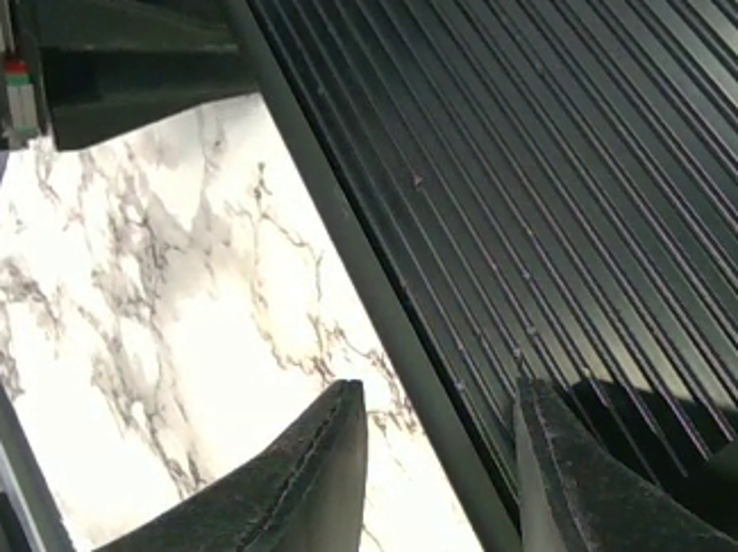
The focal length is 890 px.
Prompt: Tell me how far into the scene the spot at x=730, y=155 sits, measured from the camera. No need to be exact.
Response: 13 cm.

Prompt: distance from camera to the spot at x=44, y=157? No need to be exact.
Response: 51 cm.

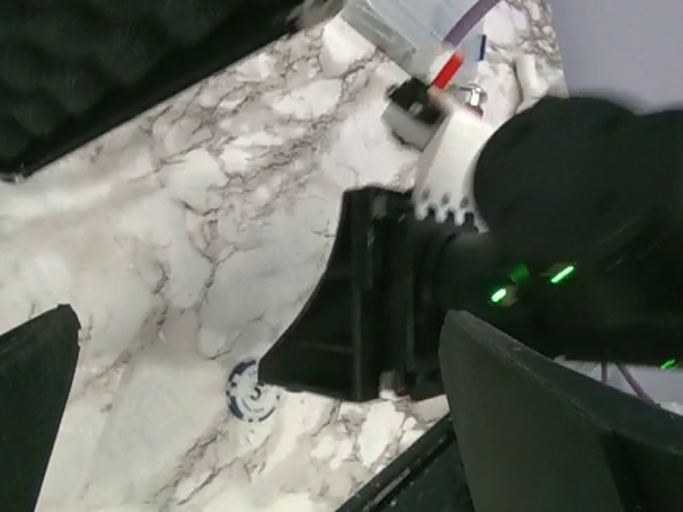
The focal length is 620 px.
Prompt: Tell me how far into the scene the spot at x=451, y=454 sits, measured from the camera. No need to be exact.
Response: 56 cm.

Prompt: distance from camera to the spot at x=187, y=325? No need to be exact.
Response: 37 cm.

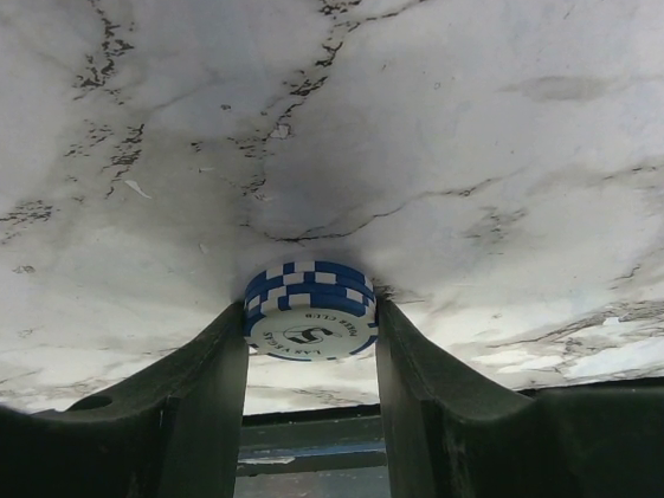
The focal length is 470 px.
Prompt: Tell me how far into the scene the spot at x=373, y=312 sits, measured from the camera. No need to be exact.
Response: 13 cm.

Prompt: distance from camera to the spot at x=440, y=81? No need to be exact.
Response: 8 cm.

